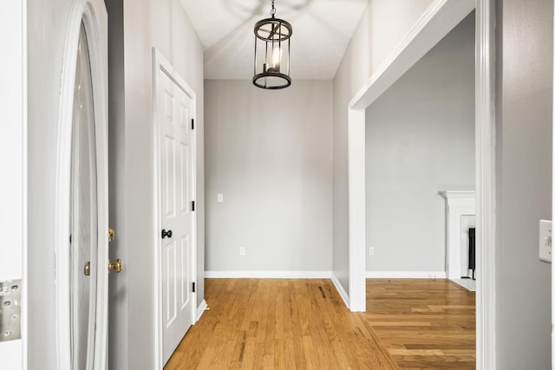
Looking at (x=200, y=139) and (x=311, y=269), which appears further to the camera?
(x=311, y=269)

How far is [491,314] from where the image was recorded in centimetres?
106

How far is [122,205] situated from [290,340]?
1713mm

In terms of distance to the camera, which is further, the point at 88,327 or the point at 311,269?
the point at 311,269

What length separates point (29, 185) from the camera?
66 cm

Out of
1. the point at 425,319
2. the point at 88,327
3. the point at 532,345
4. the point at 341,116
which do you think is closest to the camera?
the point at 532,345

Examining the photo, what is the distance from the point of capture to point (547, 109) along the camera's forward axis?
2.67ft

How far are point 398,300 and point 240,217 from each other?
2.14m

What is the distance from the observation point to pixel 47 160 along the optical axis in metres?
0.74

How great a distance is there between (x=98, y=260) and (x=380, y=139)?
3.70m

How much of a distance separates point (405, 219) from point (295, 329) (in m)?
2.23

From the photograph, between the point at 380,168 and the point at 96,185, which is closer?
the point at 96,185

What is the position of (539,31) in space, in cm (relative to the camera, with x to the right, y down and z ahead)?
(70, -41, 84)

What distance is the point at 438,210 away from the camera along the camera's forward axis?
4.10 metres

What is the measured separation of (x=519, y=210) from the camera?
0.93m

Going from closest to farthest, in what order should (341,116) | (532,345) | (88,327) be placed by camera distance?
(532,345), (88,327), (341,116)

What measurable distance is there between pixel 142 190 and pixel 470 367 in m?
2.42

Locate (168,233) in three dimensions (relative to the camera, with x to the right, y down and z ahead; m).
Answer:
(-0.74, 0.33, 2.15)

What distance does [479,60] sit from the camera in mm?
1092

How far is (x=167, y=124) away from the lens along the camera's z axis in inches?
87.2

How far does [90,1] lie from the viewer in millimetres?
980

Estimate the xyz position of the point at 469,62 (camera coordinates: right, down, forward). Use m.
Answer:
(2.46, -1.56, 4.03)

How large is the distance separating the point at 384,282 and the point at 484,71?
341 centimetres
